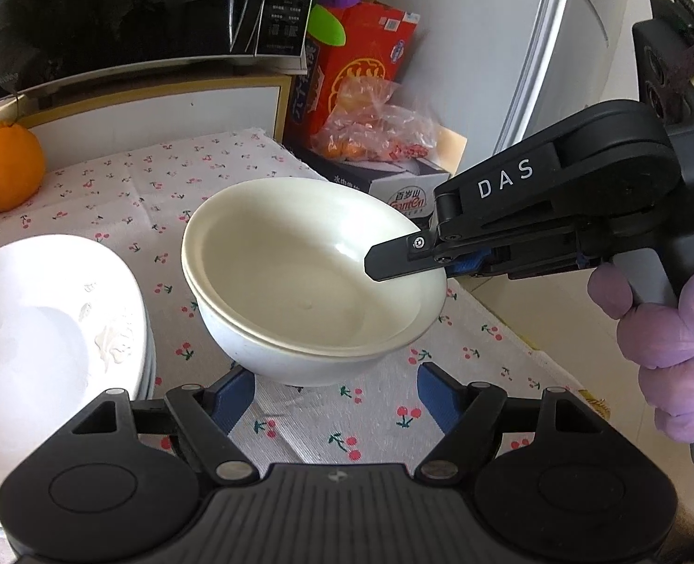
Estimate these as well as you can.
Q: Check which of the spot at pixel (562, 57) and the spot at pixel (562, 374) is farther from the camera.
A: the spot at pixel (562, 57)
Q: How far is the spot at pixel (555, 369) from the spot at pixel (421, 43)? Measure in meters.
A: around 0.766 m
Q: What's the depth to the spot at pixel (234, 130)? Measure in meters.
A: around 0.483 m
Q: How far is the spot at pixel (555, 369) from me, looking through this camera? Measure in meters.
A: around 0.232 m
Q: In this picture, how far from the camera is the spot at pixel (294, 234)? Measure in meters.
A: around 0.180 m
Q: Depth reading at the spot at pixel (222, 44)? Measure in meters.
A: around 0.344 m
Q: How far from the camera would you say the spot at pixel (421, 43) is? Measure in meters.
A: around 0.666 m
